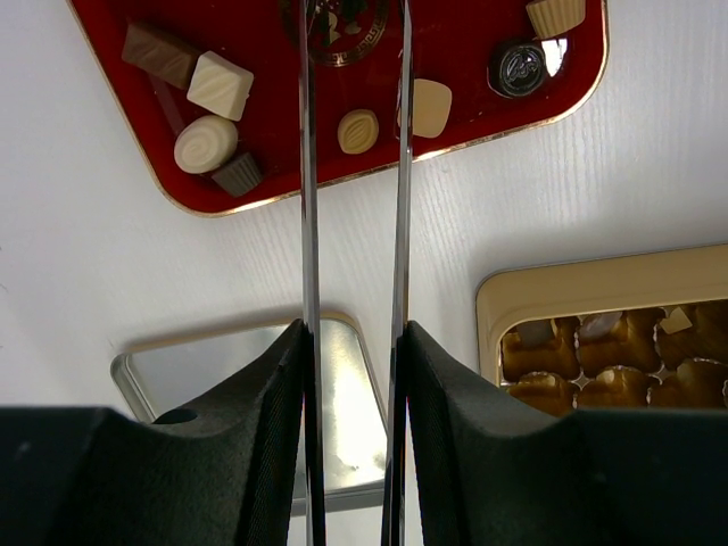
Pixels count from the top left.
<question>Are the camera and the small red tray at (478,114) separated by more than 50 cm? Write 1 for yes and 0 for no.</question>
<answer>0</answer>
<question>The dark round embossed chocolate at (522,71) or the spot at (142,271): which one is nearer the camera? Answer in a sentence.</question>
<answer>In the depth comparison of the dark round embossed chocolate at (522,71) and the spot at (142,271), the closer one is the dark round embossed chocolate at (522,71).</answer>
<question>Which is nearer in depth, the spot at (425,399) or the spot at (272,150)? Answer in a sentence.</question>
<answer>Of the two, the spot at (425,399) and the spot at (272,150), the one nearest the camera is the spot at (425,399).</answer>
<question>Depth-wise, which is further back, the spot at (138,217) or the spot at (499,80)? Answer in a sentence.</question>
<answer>Between the spot at (138,217) and the spot at (499,80), the one lying at greater depth is the spot at (138,217).</answer>
